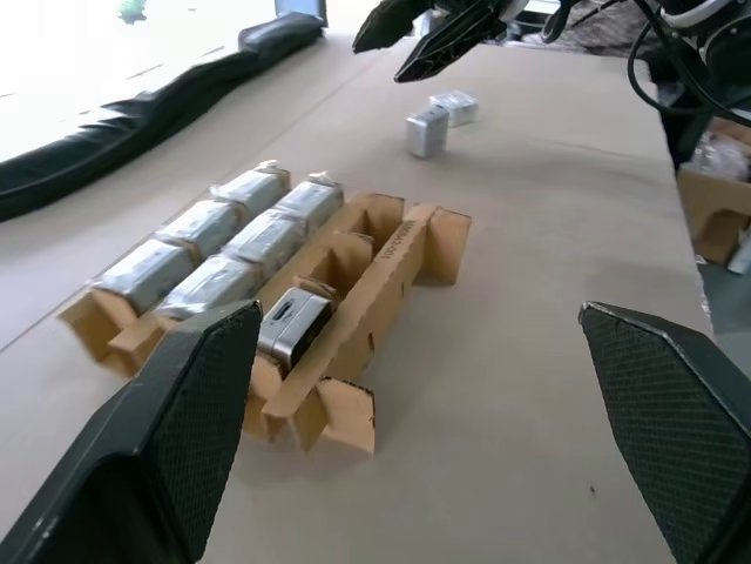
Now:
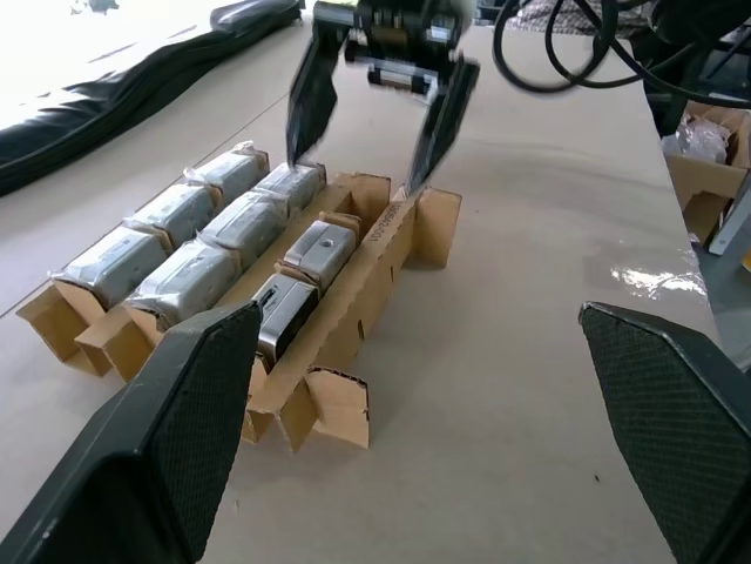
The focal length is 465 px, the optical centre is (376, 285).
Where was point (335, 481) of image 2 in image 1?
[342, 482]
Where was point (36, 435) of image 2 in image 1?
[72, 429]
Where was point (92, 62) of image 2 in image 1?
[130, 79]
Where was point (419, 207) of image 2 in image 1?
[430, 226]
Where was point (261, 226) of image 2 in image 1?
[281, 242]
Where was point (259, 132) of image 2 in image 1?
[282, 150]
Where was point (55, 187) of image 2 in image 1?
[91, 199]
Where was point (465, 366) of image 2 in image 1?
[468, 379]
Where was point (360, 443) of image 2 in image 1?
[366, 448]
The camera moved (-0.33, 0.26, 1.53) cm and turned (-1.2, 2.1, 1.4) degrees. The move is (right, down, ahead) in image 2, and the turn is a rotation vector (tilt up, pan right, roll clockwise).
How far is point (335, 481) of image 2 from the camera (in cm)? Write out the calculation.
In image 1: (342, 482)
Lens distortion: small
Without the rotation = (342, 482) rotated by (1.2, -2.1, -1.4) degrees = (330, 472)
Shift in y = 472 − 481 = -9 px, too small to triangulate
Depth ≈ 18.4 cm
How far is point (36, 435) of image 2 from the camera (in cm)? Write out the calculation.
In image 1: (72, 429)
Lens distortion: small
Without the rotation = (72, 429) rotated by (1.2, -2.1, -1.4) degrees = (53, 430)
Shift in x = 53 − 36 = 17 px
Pixels from centre = 53 − 376 = -323 px
Depth = (focal length × move right − pixels from centre × move ahead) / shift = (465 × (-0.33) − (-323) × 1.53) / 17 = (-153.45 − (-494.19)) / 17 = 340.74 / 17 = 20.0 cm
